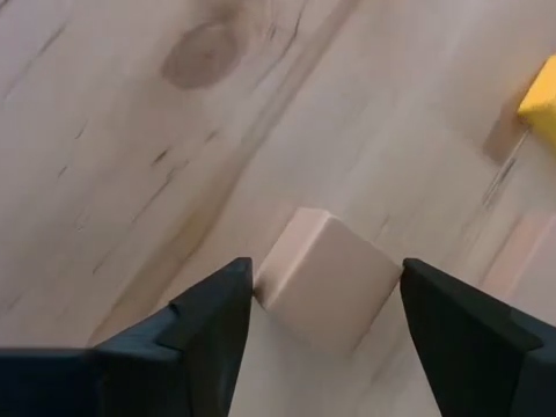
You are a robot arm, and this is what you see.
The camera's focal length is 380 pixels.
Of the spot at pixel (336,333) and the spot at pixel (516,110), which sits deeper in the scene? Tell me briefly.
the spot at pixel (516,110)
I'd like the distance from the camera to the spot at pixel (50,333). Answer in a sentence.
The depth is 4.3 in.
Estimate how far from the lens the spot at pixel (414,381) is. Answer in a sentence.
It's 5.3 in away.
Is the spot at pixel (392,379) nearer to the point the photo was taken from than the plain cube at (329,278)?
no
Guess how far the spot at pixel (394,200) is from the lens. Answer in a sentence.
I'd say 5.2 in.
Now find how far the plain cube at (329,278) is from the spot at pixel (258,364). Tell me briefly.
Just about 1.7 in.
